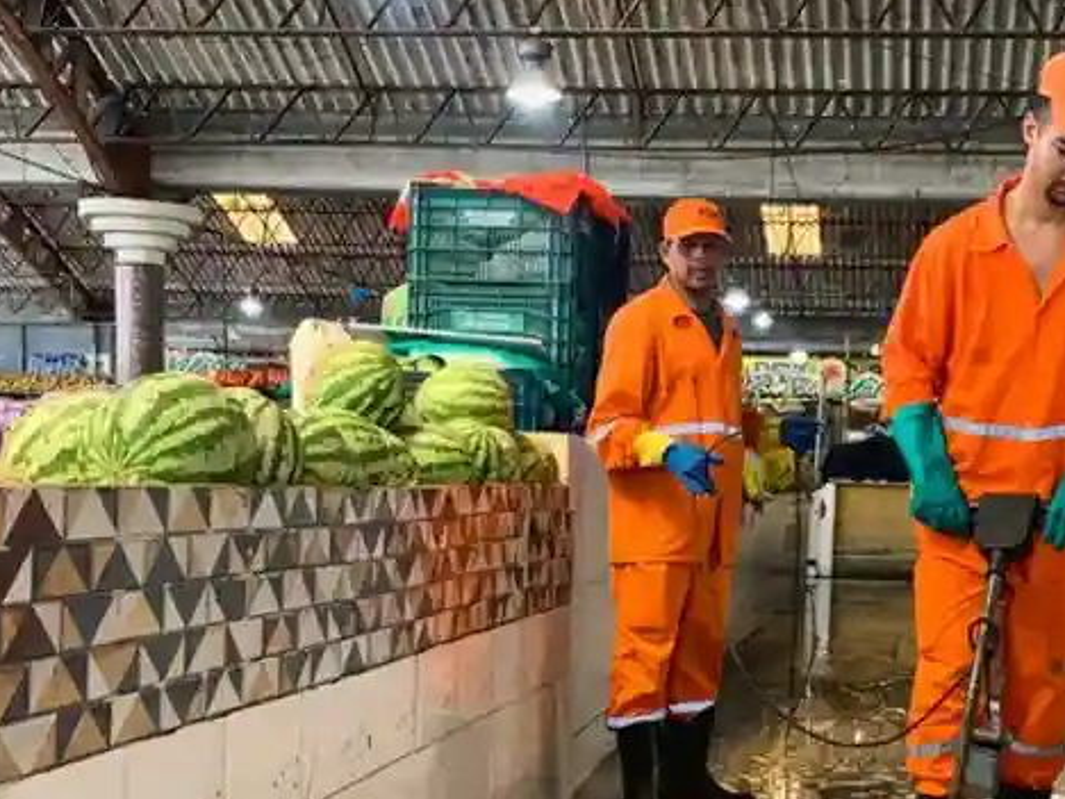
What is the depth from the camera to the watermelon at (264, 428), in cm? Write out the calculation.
Opposite edges: (250, 387), (280, 486)
Actual size across the view ~ 16.6 cm
Size in pixels = sqrt((280 - 250)**2 + (486 - 387)**2) = 103 px
Focal length ~ 1780 px
Depth = focal length * actual size / size in pixels = 1780 * 16.6 / 103 = 286.9 cm
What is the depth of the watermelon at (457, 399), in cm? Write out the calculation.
Opposite edges: (412, 401), (513, 401)
Actual size across the view ~ 24.8 cm
Size in pixels = 513 - 412 = 101 px
Depth = focal length * actual size / size in pixels = 1780 * 24.8 / 101 = 437.1 cm
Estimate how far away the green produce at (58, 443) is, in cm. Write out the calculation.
Opposite edges: (4, 436), (108, 436)
Actual size across the view ~ 16.1 cm
Size in pixels = 108 - 4 = 104 px
Depth = focal length * actual size / size in pixels = 1780 * 16.1 / 104 = 275.6 cm
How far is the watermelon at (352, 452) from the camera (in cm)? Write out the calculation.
Opposite edges: (299, 449), (407, 449)
Actual size across the view ~ 19.7 cm
Size in pixels = 407 - 299 = 108 px
Depth = focal length * actual size / size in pixels = 1780 * 19.7 / 108 = 324.7 cm
